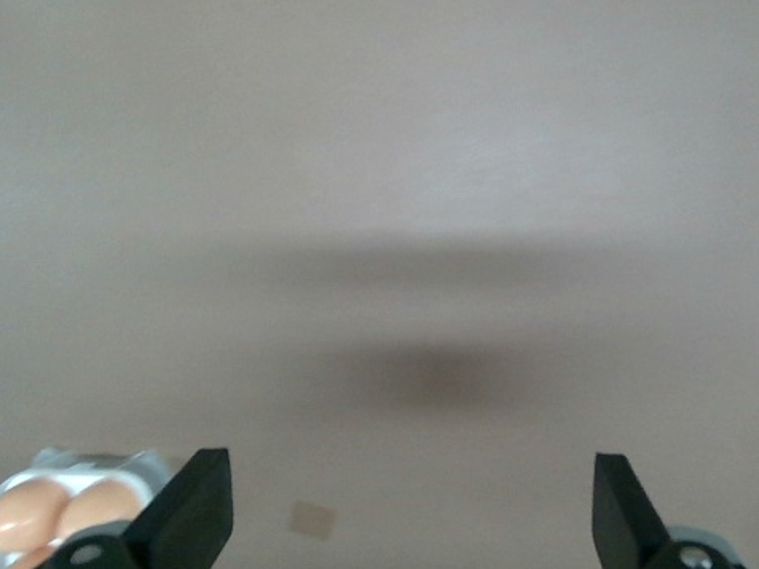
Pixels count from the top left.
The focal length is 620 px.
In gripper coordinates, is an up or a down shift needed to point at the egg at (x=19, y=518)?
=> Down.
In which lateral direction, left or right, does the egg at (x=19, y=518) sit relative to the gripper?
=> Left.
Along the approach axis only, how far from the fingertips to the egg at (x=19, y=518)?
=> 20.1 cm.
